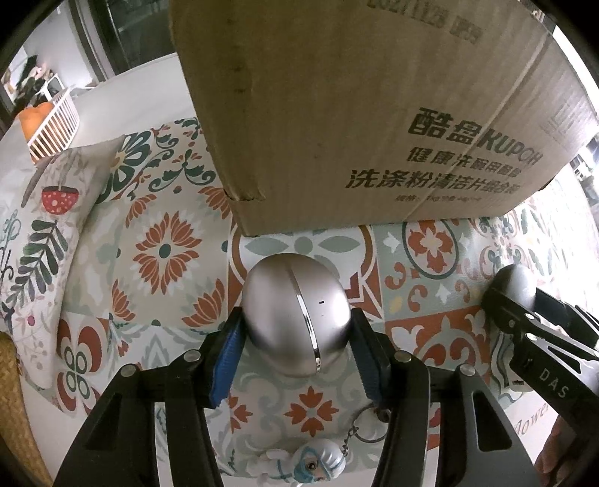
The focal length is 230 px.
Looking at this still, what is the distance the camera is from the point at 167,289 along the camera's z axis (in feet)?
0.42

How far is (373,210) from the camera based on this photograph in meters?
0.12

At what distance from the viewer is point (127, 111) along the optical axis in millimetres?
200

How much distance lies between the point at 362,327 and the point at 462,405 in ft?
0.18

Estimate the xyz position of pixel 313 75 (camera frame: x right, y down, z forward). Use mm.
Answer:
(4, -44, 44)

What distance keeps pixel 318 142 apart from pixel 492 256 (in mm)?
179

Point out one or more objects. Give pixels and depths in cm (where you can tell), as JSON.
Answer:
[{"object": "small figure keychain", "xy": [299, 465]}, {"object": "cushion", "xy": [40, 232]}, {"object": "cardboard box", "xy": [337, 112], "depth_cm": 5.7}, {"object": "patterned cloth", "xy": [164, 251], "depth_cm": 13.6}, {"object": "white slatted basket", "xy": [56, 127]}, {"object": "silver egg-shaped case", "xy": [295, 314], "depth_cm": 9.0}]

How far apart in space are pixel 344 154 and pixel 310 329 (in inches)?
2.67

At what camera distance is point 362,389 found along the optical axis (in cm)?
11.2

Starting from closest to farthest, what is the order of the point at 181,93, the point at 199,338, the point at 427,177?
the point at 427,177 < the point at 199,338 < the point at 181,93

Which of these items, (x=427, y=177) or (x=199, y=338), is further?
(x=199, y=338)

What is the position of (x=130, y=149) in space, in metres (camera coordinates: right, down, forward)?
(-0.170, -0.108, 0.171)

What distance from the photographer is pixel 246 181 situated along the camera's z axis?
83 mm

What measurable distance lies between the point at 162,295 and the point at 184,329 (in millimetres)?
27

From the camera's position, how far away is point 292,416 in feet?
0.35

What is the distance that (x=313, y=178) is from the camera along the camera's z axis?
0.289ft

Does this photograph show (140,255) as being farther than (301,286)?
Yes

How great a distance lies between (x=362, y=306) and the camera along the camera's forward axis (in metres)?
0.13
